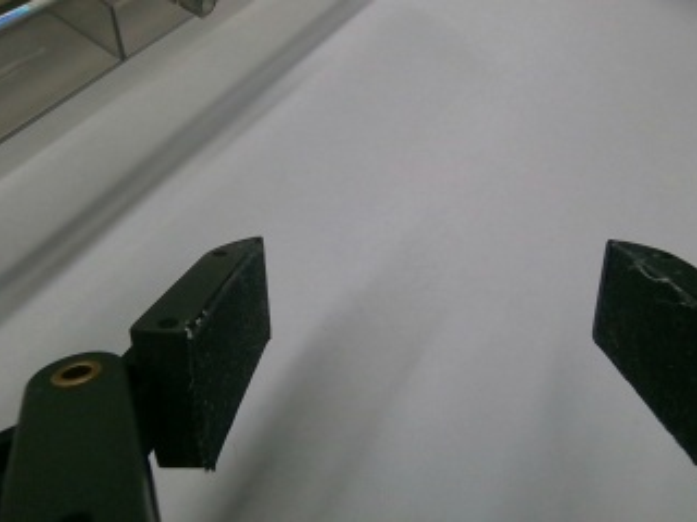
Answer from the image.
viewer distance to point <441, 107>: 20.2 centimetres
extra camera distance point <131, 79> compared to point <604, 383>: 3.1 centimetres
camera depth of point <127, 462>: 5.4 centimetres
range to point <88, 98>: 17.6 centimetres
